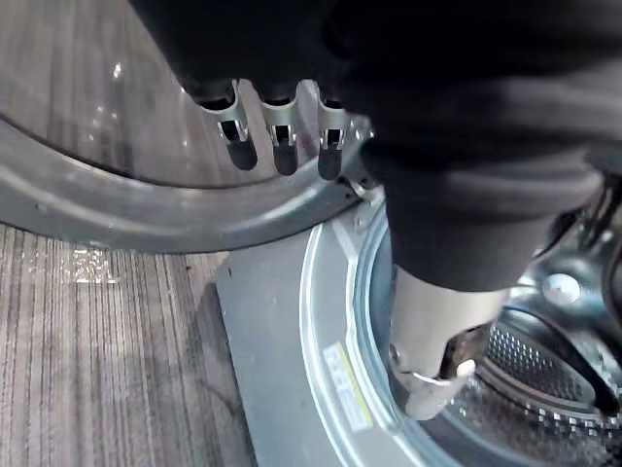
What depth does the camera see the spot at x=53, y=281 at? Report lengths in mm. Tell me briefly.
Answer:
416 mm or so.
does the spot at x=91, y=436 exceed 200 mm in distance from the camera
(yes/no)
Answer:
Yes
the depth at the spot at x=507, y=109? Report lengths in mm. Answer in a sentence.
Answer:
The spot at x=507, y=109 sits about 41 mm away.
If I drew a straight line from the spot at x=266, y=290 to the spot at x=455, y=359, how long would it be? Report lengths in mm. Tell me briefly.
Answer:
335 mm or so.
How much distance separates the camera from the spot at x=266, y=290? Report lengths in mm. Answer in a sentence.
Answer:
Its depth is about 399 mm.
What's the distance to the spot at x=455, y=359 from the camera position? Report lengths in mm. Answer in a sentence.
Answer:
The camera is 83 mm from the spot at x=455, y=359.
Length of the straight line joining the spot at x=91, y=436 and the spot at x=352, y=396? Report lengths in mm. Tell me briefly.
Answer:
Looks like 322 mm.
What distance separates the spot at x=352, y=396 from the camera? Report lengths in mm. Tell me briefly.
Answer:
About 291 mm.
